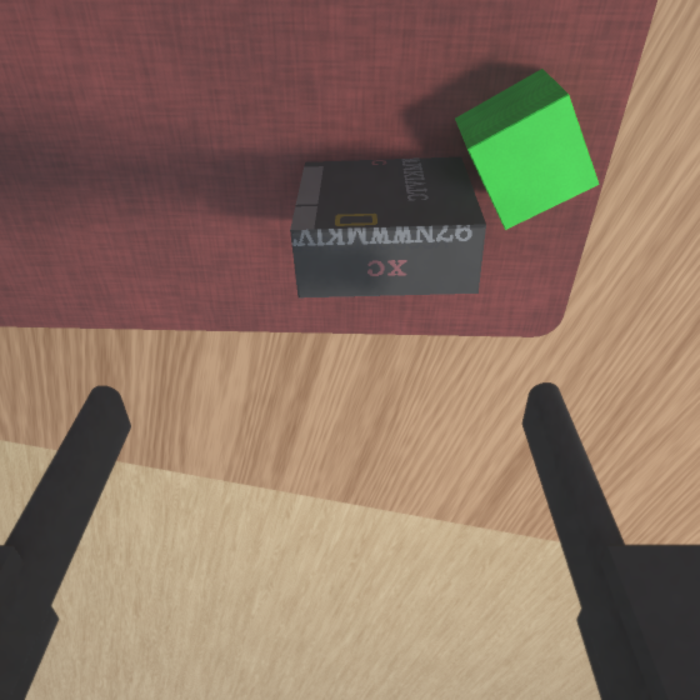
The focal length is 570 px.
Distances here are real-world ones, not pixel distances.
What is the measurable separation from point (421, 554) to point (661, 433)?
72.61 inches

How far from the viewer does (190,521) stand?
1948mm

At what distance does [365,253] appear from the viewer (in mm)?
190

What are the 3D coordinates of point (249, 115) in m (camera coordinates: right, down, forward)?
(-0.039, -0.092, 0.223)

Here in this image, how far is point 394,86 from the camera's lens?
216 millimetres

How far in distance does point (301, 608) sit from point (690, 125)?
2.39m

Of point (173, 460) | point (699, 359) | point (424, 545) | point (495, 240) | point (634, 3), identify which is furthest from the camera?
point (424, 545)

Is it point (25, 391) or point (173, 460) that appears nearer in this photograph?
point (25, 391)

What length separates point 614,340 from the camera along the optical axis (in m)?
0.29

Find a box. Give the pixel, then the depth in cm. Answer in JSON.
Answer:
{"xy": [386, 229], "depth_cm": 18.5}

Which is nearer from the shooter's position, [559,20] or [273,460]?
[559,20]

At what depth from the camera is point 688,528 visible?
39.0 centimetres

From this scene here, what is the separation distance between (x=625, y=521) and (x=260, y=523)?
1.70m

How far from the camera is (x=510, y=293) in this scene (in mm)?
272

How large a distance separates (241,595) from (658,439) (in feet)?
7.24

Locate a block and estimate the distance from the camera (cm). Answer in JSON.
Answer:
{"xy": [528, 148], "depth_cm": 19.4}

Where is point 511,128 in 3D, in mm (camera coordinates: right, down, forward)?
(54, -74, 190)

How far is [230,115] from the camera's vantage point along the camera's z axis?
0.22 m

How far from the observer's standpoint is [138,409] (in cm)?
32.9
